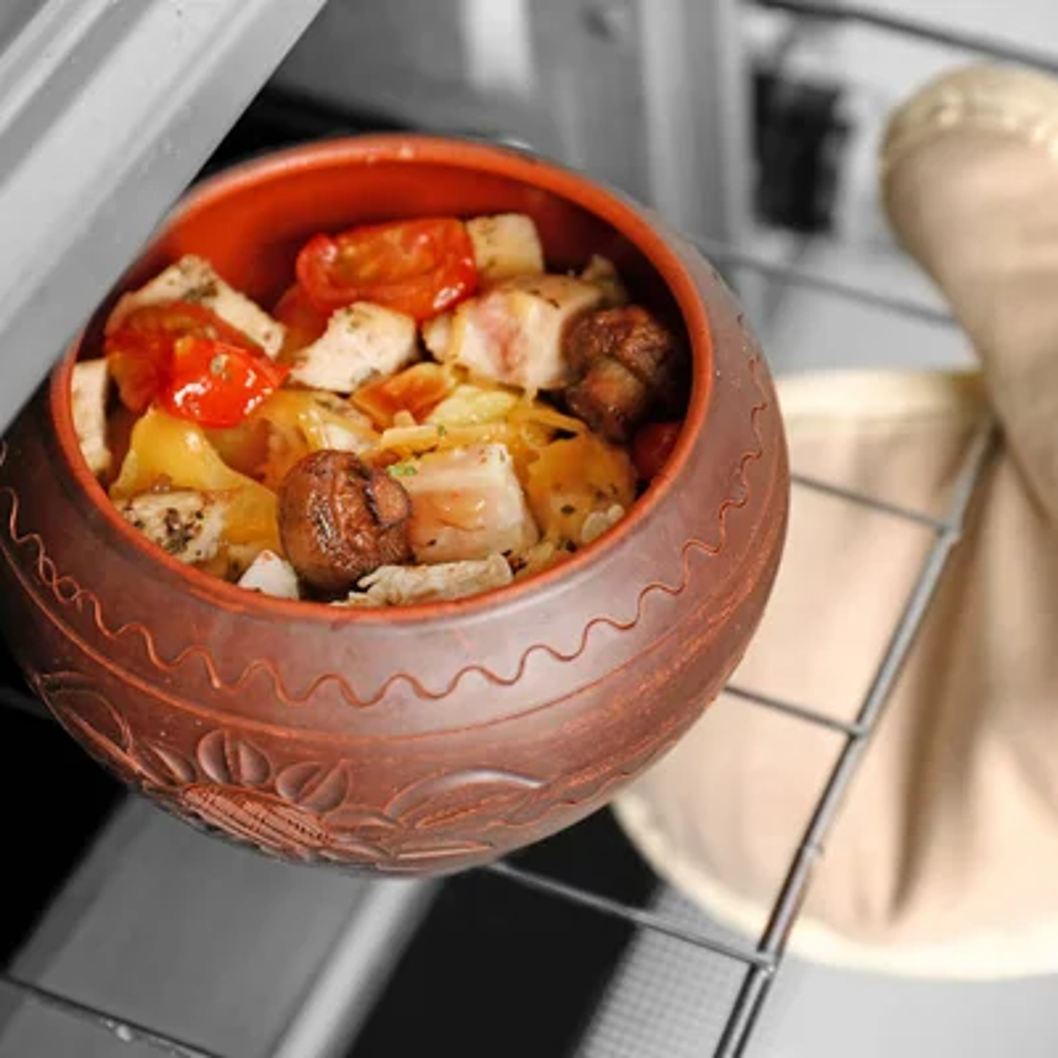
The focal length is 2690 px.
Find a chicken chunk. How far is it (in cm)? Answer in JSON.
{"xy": [514, 329], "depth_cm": 49.0}
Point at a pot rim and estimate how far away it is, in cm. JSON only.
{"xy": [461, 160], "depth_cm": 50.1}
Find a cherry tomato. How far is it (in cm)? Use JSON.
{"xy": [390, 265], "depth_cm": 50.1}
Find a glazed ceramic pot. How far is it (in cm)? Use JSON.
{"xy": [400, 675], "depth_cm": 43.3}
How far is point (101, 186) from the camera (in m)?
0.419
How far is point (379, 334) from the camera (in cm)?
49.1
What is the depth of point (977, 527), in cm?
61.6
